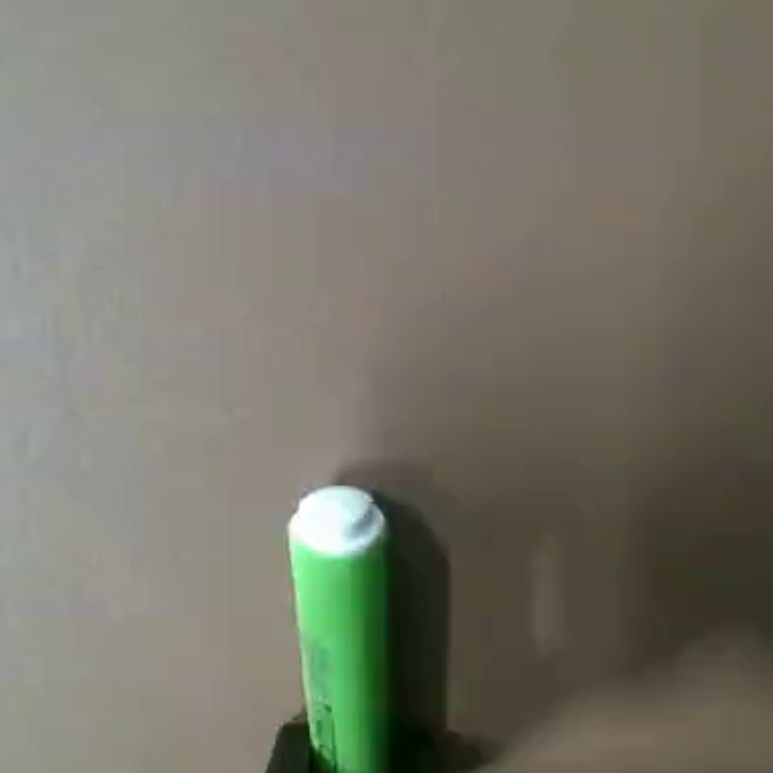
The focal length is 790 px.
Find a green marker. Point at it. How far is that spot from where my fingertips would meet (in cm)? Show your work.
Where the fingertips would meet: pixel (356, 763), depth ≈ 15.6 cm
Green marker: pixel (336, 527), depth ≈ 11.7 cm
Forward = object depth - fingertip depth = 11.7 - 15.6 = -3.9 cm
Right of the fingertips ≈ -0.1 cm
Down from the fingertips ≈ -4.9 cm
Straight-line distance = √(forward² + right² + down²) = √((-3.9)² + (-0.1)² + (-4.9)²) = 6.3 cm
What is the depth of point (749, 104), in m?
0.100
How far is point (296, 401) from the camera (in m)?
0.120
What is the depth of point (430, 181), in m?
0.104
